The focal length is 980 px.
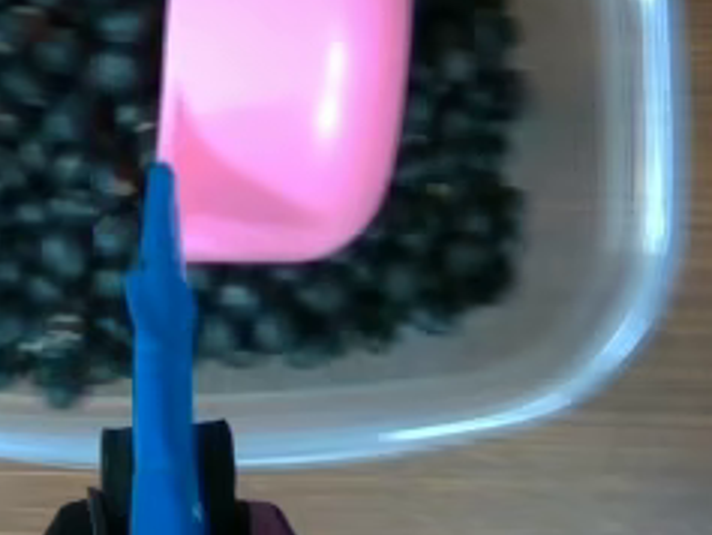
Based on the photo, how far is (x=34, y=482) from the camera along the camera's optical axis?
0.234 m

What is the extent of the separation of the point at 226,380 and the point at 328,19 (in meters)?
0.081

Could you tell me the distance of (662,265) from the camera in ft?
0.611

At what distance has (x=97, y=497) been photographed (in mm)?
90

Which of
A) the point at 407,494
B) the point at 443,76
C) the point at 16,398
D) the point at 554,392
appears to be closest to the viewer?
the point at 16,398

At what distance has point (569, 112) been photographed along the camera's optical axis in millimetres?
205

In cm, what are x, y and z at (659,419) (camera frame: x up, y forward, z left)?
(-3.8, 27.0, -7.5)

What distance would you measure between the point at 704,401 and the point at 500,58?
113 mm

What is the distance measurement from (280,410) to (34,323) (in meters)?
0.047

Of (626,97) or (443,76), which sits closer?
(626,97)

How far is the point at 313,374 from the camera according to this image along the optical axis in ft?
0.635

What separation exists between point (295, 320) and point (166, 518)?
0.396 feet

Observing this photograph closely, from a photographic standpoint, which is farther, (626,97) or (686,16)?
(686,16)

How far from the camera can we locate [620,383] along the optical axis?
10.48 inches

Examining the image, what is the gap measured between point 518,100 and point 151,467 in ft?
0.504

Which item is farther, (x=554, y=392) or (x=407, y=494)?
(x=407, y=494)

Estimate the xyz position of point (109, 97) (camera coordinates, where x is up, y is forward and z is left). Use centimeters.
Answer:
(3.1, 17.2, 4.5)

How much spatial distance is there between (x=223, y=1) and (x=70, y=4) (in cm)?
5.4

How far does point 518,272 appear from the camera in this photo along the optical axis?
0.214m

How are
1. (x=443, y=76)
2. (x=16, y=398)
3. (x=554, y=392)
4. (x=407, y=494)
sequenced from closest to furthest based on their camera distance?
(x=16, y=398) → (x=554, y=392) → (x=443, y=76) → (x=407, y=494)

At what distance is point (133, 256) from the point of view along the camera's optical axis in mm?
177

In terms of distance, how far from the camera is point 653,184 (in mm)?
184

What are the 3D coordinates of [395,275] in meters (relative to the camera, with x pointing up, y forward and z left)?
(-0.001, 0.207, -0.007)
